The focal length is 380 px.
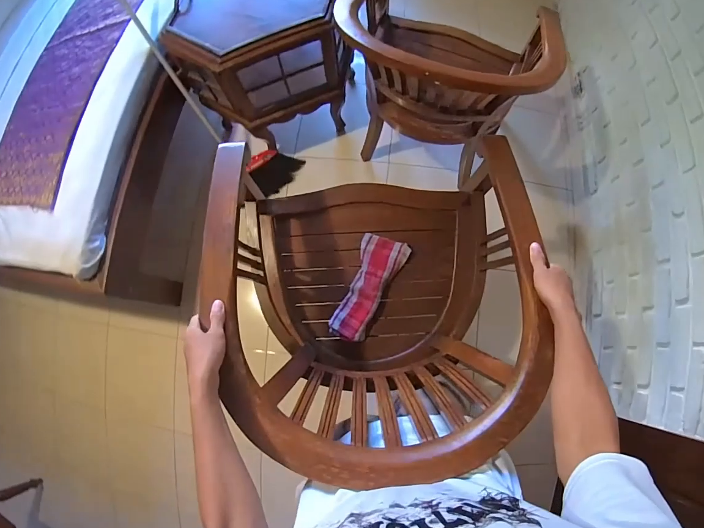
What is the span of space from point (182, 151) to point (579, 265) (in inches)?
60.45

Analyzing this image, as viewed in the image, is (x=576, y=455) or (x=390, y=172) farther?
(x=390, y=172)

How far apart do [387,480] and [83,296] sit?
966 millimetres

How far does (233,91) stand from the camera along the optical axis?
1.003 meters

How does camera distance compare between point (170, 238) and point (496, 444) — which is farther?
point (170, 238)

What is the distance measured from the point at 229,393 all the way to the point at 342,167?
1.107m

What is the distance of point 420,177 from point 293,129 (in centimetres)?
56.8

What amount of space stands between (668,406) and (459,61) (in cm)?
118.1

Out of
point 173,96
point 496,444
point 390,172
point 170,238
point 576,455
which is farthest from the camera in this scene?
point 390,172

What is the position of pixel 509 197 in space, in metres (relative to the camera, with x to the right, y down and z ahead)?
(0.286, -0.126, 0.637)

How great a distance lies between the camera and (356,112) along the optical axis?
1461mm

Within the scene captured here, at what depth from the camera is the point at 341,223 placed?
92.5cm

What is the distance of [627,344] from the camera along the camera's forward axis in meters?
0.923

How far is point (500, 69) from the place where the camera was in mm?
1002

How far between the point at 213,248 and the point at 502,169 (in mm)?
544

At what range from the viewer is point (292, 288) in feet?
2.980

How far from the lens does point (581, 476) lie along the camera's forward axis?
11.13 inches

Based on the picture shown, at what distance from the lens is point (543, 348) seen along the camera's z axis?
1.693 ft

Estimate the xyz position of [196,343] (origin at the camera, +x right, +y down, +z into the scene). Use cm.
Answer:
(-22.4, 11.0, 49.8)

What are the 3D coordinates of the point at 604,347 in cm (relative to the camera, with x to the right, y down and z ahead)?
(85.6, 27.8, 104.7)

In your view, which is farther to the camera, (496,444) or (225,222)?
(225,222)

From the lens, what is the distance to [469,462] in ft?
1.527

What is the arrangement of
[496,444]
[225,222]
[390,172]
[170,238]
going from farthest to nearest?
1. [390,172]
2. [170,238]
3. [225,222]
4. [496,444]
